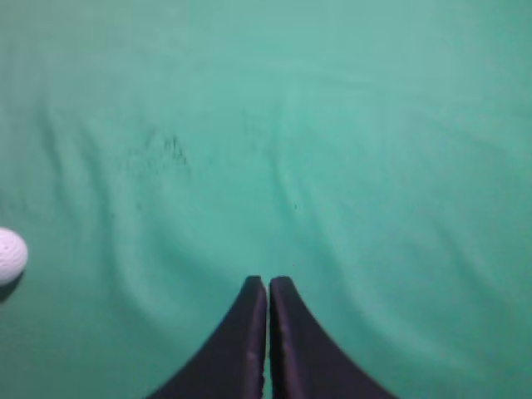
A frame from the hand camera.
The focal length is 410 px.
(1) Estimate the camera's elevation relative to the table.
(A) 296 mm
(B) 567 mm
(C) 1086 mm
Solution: (A)
